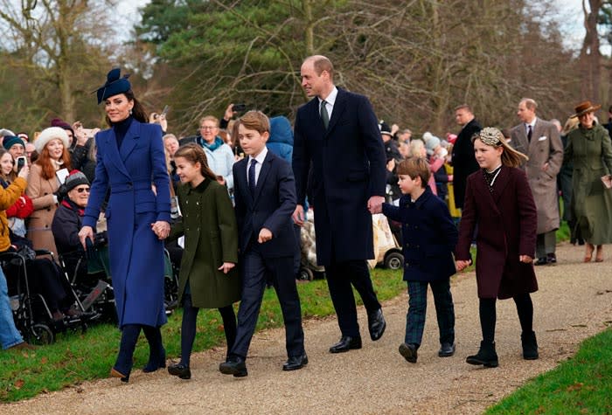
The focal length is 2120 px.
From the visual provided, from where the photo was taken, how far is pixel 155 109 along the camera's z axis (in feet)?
201

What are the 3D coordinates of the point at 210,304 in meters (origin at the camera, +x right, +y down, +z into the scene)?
(-0.70, 0.71, 15.55)

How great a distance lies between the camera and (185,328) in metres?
15.5

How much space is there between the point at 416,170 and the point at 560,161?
1175 centimetres

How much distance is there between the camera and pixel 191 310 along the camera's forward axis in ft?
51.6

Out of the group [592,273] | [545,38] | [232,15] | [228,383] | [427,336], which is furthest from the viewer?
[545,38]

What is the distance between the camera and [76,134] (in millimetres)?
26119

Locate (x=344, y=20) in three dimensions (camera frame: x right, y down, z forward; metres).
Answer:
(0.78, -3.83, 43.33)

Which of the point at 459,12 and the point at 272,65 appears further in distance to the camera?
the point at 459,12

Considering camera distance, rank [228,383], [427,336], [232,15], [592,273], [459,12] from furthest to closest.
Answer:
[459,12]
[232,15]
[592,273]
[427,336]
[228,383]

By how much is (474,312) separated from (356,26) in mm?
22474

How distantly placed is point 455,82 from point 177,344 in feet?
136

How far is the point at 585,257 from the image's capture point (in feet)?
93.3

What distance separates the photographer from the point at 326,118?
55.4 feet

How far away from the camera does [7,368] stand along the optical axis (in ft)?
53.7

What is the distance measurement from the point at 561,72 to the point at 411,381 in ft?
191

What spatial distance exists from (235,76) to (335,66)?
12.5 ft

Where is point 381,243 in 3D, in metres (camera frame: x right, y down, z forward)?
(0.99, 0.47, 27.77)

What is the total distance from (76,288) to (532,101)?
939 cm

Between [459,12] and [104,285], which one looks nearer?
[104,285]

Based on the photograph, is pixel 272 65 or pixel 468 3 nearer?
pixel 272 65

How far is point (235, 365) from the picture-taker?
49.8 feet

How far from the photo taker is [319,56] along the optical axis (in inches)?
671
